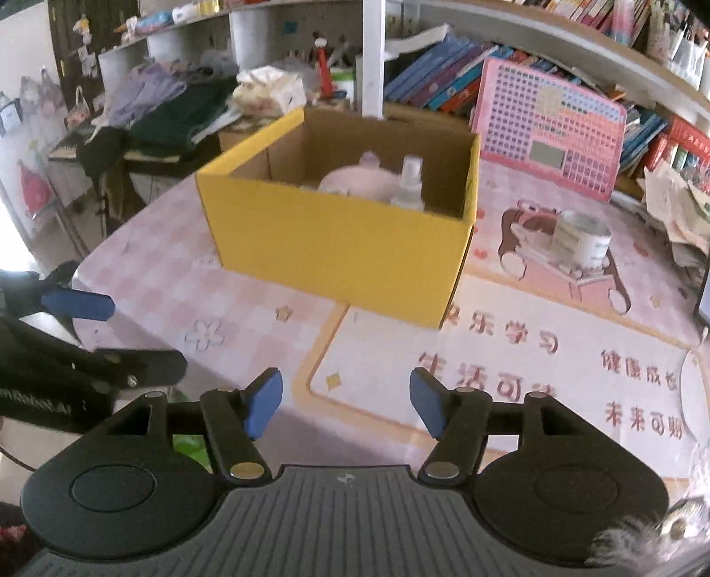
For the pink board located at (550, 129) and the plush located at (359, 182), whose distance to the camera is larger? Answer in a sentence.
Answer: Comparing how far the pink board located at (550, 129) and the plush located at (359, 182) are from the camera, the farther is the pink board.
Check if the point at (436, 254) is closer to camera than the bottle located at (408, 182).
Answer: Yes.
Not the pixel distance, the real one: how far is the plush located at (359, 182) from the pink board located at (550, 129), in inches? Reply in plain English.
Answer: Straight-line distance, the plush located at (359, 182) to the pink board located at (550, 129): 17.9 inches.
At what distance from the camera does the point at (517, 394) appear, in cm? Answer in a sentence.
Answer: The camera sees the point at (517, 394) at a depth of 24.8 centimeters.
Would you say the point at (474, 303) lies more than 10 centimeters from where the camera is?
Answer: Yes.
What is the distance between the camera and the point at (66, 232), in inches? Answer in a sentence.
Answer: The range from the camera to the point at (66, 232) is 31.6 inches.
